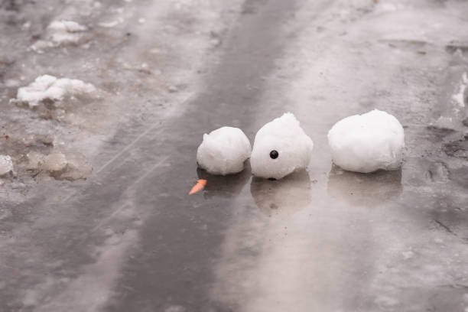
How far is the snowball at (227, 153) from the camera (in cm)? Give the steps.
Edges: (196, 151), (251, 151)
Actual size ≈ 33.7 cm
Size in pixels = 251 - 196 = 55 px
Focal length ≈ 610 px
Depth = focal length · actual size / size in pixels = 610 · 33.7 / 55 = 373.8 cm
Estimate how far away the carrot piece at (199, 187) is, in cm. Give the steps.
Edges: (202, 179), (190, 194)
Actual size ≈ 11.8 cm
Size in pixels = √((202 - 190)² + (194 - 179)²) = 19 px
Depth = focal length · actual size / size in pixels = 610 · 11.8 / 19 = 378.8 cm
